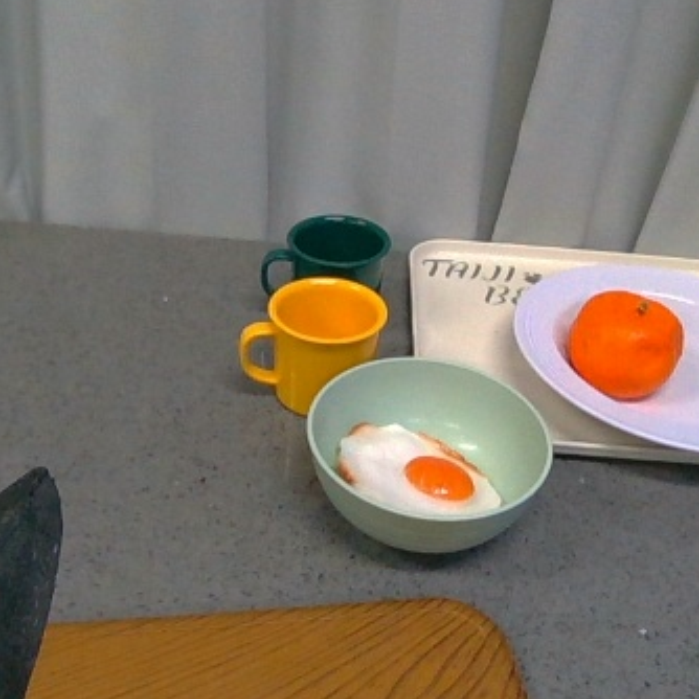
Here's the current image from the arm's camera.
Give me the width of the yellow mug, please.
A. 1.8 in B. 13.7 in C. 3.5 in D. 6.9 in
C
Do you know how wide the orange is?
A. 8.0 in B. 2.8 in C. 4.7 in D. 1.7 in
B
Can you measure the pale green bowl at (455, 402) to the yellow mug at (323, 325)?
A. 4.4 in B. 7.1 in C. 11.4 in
A
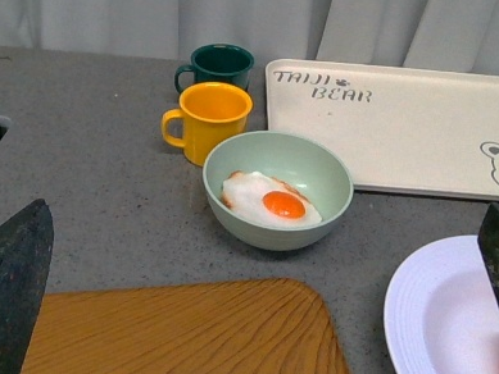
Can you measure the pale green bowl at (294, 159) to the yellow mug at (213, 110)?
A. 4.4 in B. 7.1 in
A
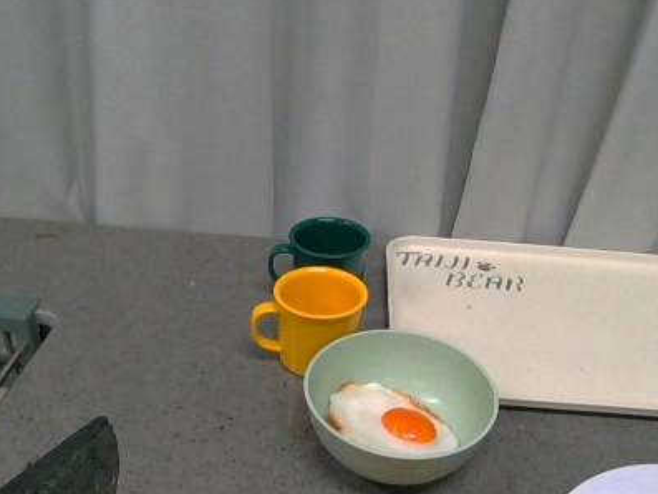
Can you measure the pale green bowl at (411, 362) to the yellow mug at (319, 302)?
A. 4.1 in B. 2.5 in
A
